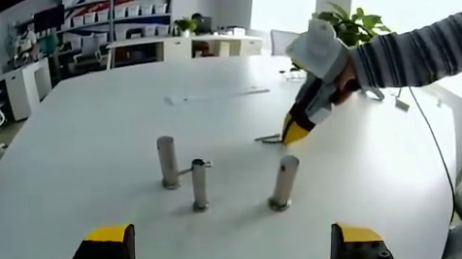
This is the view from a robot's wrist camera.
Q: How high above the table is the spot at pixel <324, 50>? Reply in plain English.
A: It's 16.7 cm up.
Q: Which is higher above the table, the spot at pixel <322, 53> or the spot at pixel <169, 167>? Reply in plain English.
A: The spot at pixel <322, 53> is higher.
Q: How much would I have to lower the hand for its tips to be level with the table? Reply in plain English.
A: The tips are 7.3 cm up.
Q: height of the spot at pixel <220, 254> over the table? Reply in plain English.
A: Its height is 0.0 cm.
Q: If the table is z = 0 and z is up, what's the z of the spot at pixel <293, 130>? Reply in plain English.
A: It's 3.2 cm up.
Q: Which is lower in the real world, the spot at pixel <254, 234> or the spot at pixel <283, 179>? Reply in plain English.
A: The spot at pixel <254, 234> is lower.
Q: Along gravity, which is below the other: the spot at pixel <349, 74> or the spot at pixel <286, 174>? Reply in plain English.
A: The spot at pixel <286, 174> is lower.
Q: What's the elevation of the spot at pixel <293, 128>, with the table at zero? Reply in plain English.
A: It's 3.6 cm up.
